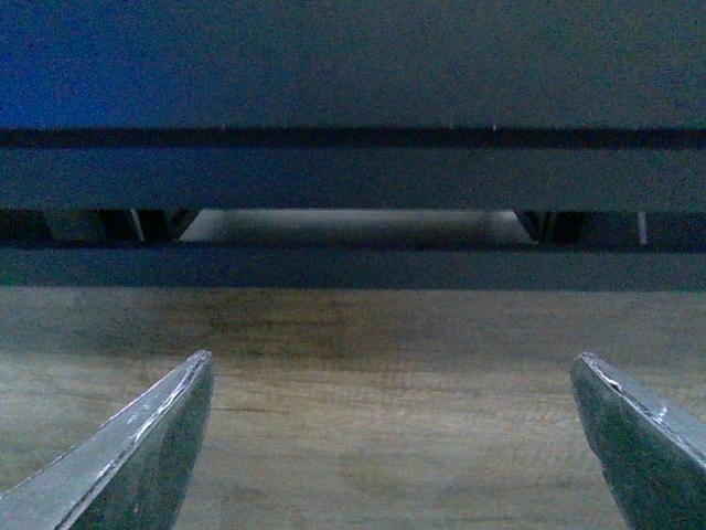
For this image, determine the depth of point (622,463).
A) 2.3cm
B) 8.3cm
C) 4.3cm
B) 8.3cm
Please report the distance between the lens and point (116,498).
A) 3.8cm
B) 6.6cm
B) 6.6cm
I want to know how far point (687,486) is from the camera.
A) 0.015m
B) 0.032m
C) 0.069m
C) 0.069m
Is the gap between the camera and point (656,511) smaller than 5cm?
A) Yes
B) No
B) No
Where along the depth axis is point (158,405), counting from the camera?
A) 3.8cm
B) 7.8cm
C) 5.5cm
B) 7.8cm
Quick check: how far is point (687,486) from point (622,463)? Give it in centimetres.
1.4cm
